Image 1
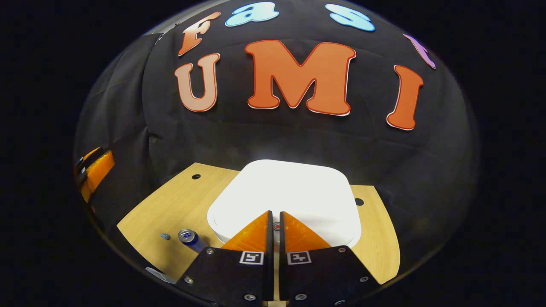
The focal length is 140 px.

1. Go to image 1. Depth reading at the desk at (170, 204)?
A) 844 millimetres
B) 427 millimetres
B)
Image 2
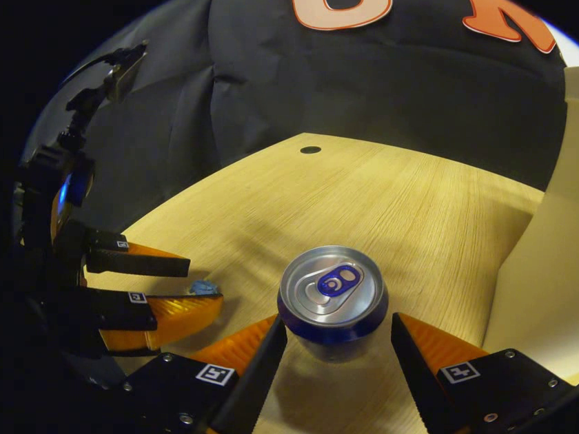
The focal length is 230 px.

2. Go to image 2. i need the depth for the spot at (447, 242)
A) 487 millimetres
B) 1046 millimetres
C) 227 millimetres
C)
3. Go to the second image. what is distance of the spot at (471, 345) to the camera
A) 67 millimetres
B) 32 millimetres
A)
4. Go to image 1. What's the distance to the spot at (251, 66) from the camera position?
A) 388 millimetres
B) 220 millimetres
A)
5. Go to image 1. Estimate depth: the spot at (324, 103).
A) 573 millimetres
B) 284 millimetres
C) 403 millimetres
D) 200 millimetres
C)
